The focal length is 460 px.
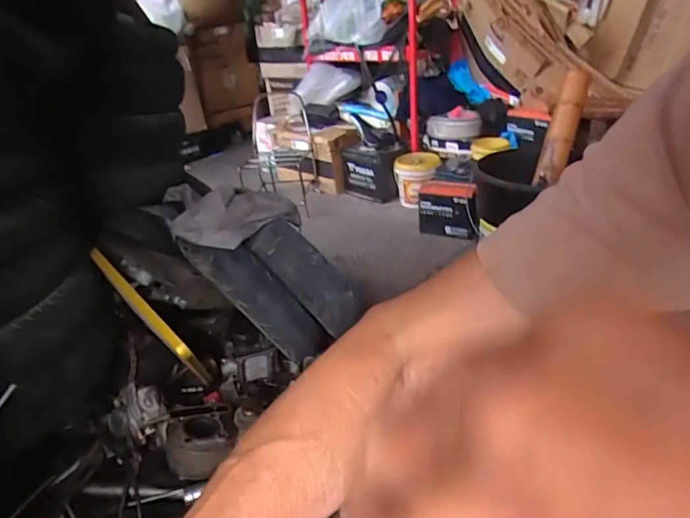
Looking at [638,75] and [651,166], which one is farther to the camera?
[638,75]

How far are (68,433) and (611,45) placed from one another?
5.629ft

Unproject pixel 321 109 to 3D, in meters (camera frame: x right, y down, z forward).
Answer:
(-0.103, -0.662, 2.030)

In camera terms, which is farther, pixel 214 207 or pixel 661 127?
pixel 214 207

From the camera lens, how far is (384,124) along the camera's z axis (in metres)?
1.878

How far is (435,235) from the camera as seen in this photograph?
1.534 meters

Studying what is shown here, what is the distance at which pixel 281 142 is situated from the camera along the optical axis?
1.990 meters

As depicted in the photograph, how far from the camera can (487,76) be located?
1.707m

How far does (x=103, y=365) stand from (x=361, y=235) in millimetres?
1010

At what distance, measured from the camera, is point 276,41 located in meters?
2.210

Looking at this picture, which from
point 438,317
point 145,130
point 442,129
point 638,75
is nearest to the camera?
point 438,317

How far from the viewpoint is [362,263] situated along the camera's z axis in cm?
148.2

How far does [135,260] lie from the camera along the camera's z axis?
82.4 centimetres

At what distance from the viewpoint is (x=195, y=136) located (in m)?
2.585

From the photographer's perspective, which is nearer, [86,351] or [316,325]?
[86,351]

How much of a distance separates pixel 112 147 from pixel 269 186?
1143 mm

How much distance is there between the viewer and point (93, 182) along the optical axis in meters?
0.877

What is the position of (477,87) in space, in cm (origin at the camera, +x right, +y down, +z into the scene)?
(49.6, -63.9, 171.8)

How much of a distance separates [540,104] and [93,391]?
1.522m

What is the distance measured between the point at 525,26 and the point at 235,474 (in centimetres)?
164.0

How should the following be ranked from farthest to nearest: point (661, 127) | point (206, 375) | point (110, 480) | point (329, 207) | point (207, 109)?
point (207, 109) → point (329, 207) → point (206, 375) → point (110, 480) → point (661, 127)

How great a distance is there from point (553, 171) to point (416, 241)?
51.6 centimetres

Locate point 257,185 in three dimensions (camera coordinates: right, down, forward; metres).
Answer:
(-0.384, -0.323, 2.020)
